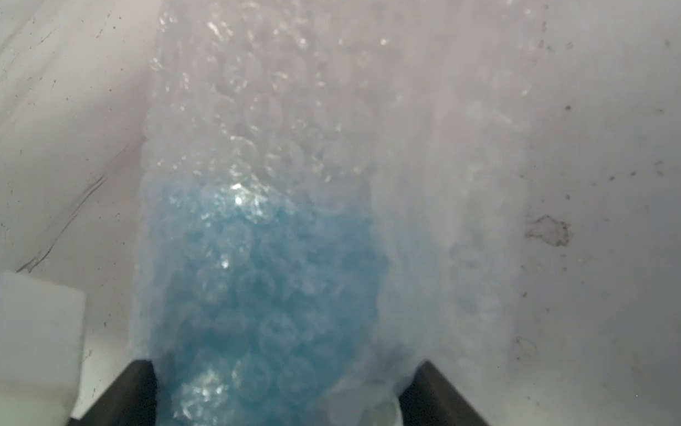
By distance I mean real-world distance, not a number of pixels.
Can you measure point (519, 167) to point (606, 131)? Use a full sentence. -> Measured in 3D, the distance from point (519, 167) to point (606, 131) is 3 centimetres.
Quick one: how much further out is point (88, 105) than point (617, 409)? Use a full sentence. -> Along the depth axis, point (88, 105) lies beyond point (617, 409) by 9 centimetres.
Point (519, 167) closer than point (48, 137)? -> Yes.
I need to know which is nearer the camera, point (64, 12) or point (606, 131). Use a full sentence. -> Of point (606, 131) and point (64, 12), the one nearer the lens is point (606, 131).
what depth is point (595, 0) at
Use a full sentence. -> Looking through the camera, point (595, 0) is about 14 centimetres away.
